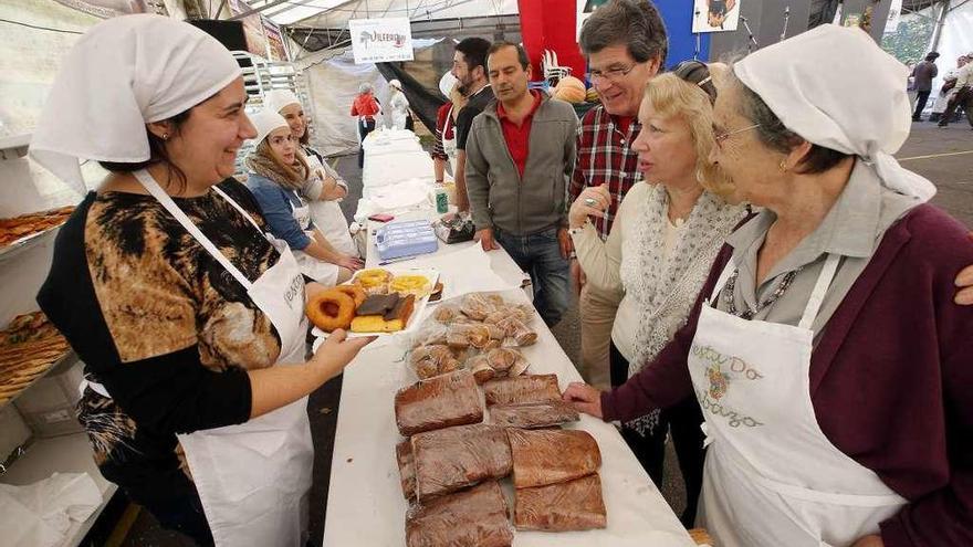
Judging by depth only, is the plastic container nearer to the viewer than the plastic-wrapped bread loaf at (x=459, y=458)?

No.

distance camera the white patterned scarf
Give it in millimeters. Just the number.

1427

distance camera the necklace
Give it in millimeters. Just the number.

1051

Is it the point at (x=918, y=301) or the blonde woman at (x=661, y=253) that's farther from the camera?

blonde woman at (x=661, y=253)

